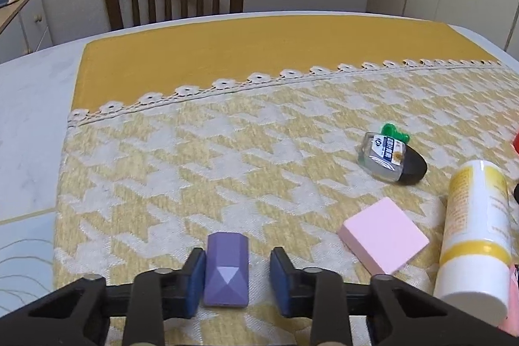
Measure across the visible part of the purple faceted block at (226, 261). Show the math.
Physical size: about 3.6 cm
Opposite edges: (225, 306), (227, 232)
Apparent size = sqrt((227 - 225)^2 + (306 - 232)^2) = 74 px
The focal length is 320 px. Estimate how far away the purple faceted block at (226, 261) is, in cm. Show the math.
Distance from the camera = focal length * physical size / apparent size = 320 * 3.6 / 74 = 15.6 cm
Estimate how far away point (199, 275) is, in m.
0.13
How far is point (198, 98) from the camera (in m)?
0.28
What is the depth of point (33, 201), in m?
0.20
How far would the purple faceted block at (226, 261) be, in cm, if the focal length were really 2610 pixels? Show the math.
Distance from the camera = focal length * physical size / apparent size = 2610 * 3.6 / 74 = 127.0 cm
